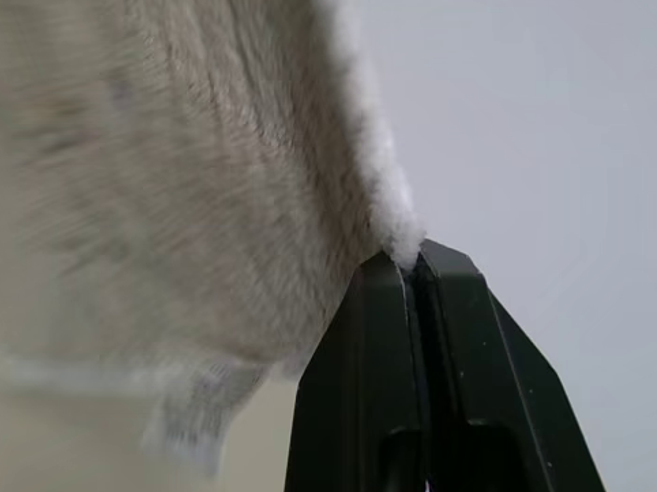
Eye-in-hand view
the spot at 387,213 z-depth: 0.091m
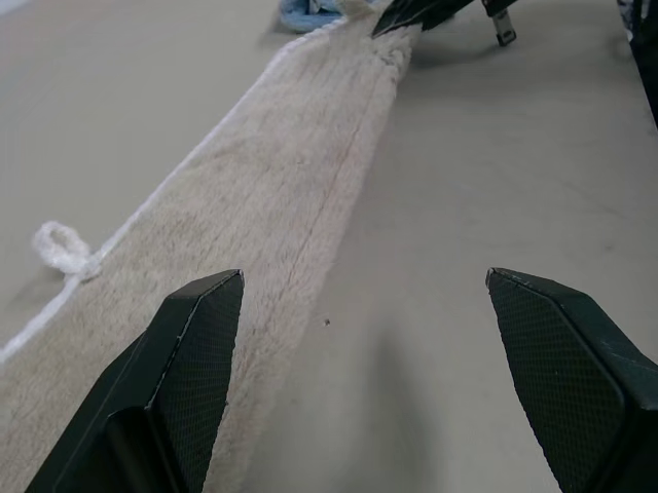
the spot at 425,183 z-depth: 0.201m
